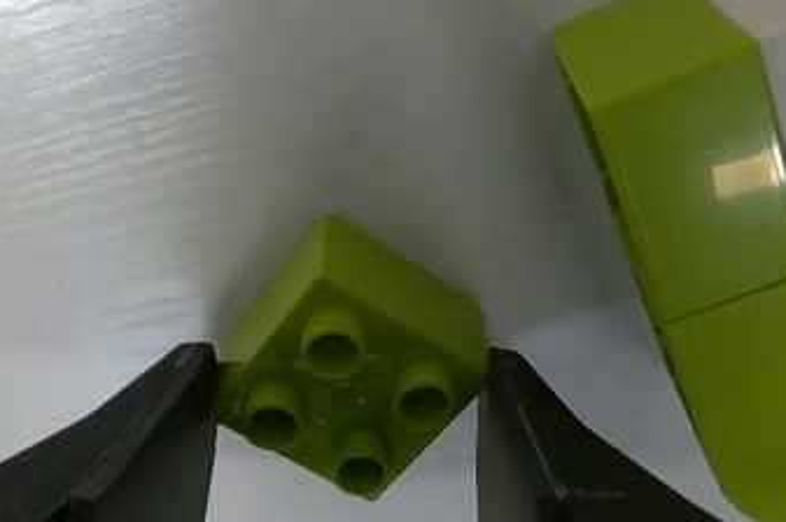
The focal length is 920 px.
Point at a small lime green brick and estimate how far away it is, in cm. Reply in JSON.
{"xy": [355, 355], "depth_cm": 13.1}
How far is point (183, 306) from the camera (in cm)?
15.3
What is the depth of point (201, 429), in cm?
13.6
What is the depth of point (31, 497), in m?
0.085
